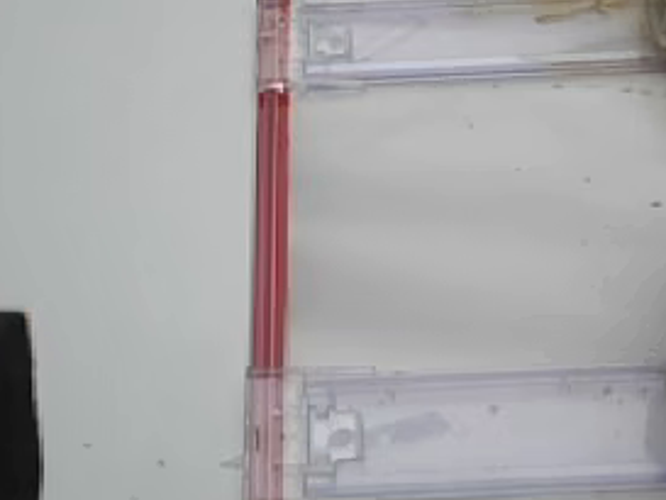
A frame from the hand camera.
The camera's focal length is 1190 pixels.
**Question:** Can you tell how far the red strip @ (276,98) is from the camera? Answer in a sentence.
**Answer:** That's 37.7cm.

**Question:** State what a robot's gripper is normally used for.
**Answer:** A gripper is normally used for grasping, holding and moving objects.

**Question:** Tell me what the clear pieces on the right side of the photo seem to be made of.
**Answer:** They seem to be made of transparent plastic.

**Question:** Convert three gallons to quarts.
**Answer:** 12 quarts

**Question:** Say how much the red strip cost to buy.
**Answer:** I can't tell what the red strip cost from a photo.

